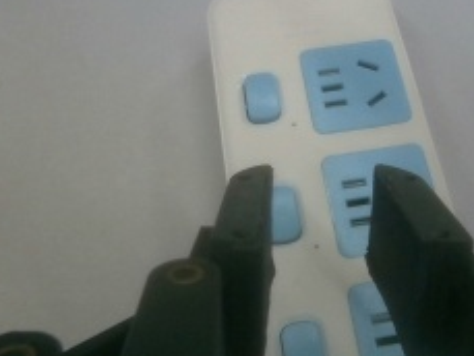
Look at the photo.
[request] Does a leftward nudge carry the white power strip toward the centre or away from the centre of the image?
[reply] Toward the centre
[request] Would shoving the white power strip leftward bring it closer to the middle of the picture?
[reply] Yes
